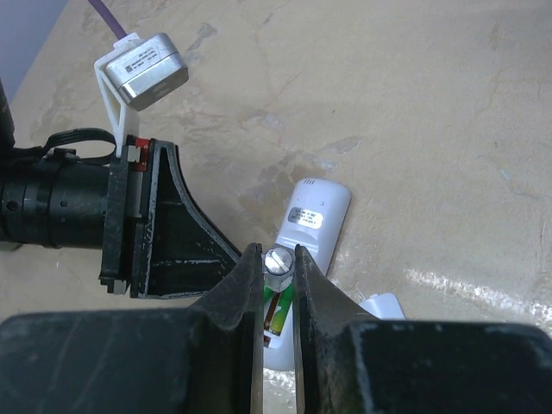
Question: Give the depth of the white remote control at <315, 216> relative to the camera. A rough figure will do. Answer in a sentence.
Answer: The camera is 25 cm from the white remote control at <315, 216>.

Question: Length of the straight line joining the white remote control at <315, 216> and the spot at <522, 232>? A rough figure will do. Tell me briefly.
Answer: Close to 13 cm.

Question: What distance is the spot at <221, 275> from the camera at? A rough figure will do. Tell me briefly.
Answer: Estimated at 23 cm.

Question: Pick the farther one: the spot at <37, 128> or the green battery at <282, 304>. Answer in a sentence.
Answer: The spot at <37, 128> lies farther out.

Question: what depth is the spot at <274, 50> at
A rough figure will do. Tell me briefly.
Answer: Approximately 35 cm.

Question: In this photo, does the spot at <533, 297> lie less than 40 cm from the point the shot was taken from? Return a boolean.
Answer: true

